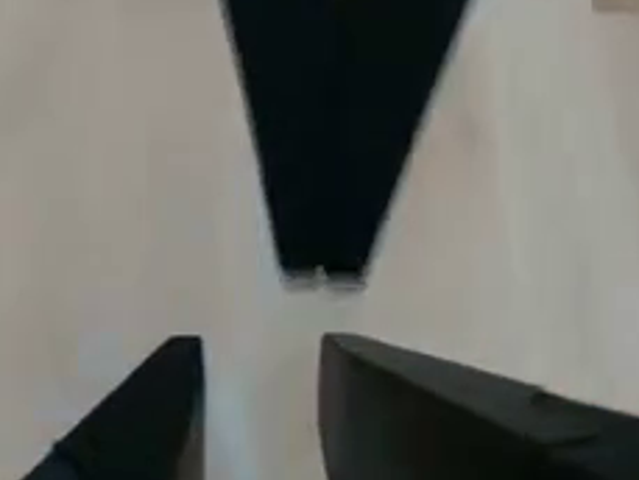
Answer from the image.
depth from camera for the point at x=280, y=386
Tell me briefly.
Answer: The z-distance from the camera to the point at x=280, y=386 is 28.2 cm.
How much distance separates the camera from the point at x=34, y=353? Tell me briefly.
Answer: Seen from the camera, the point at x=34, y=353 lies at a depth of 27.3 cm.
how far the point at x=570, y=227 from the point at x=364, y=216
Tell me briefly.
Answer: Between the point at x=570, y=227 and the point at x=364, y=216, the distance is 23.2 cm.
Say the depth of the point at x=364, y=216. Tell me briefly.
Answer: The point at x=364, y=216 is at a depth of 9.8 cm.
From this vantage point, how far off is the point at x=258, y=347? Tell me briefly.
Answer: The depth of the point at x=258, y=347 is 28.5 cm.
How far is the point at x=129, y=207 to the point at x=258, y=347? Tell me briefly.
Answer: Measured in 3D, the distance from the point at x=129, y=207 to the point at x=258, y=347 is 6.2 cm.
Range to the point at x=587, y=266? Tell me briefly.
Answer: Measured from the camera, the point at x=587, y=266 is 31.3 cm away.
